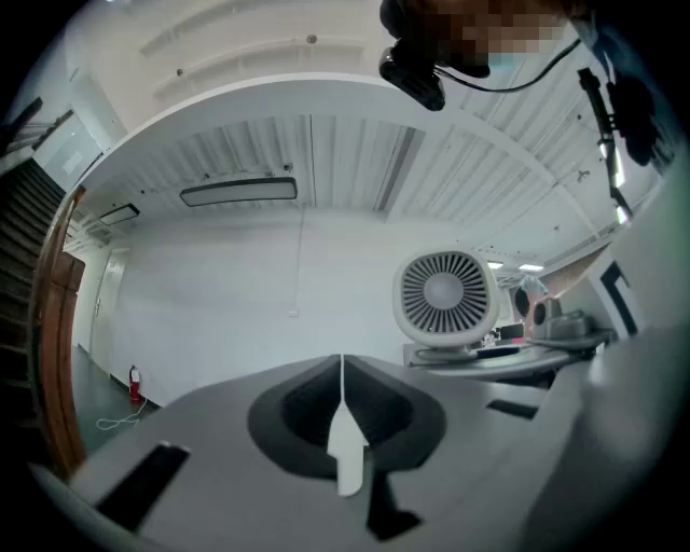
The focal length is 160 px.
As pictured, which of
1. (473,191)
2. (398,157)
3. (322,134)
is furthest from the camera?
(473,191)

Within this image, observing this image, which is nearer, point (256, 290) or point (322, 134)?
point (322, 134)

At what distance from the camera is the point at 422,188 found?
161.7cm

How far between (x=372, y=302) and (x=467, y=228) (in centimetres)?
216.1

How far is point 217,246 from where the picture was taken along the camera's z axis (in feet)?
5.22

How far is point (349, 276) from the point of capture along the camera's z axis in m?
1.60

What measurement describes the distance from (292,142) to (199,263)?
63.48 inches

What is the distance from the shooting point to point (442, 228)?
6.493 feet

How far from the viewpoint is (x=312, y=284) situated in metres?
1.53

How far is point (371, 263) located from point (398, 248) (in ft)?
1.28

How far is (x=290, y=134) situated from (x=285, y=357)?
1.89 meters

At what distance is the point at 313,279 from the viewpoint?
1.55 meters

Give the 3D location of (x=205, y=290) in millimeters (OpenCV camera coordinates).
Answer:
(-1462, 149, 1403)

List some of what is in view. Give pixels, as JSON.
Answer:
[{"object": "dryer", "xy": [444, 298]}]

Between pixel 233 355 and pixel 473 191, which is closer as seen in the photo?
pixel 233 355

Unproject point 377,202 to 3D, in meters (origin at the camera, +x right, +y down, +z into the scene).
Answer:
(0.402, -0.897, 1.837)

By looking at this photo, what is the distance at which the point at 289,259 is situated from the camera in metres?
1.61

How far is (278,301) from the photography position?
1.45 metres
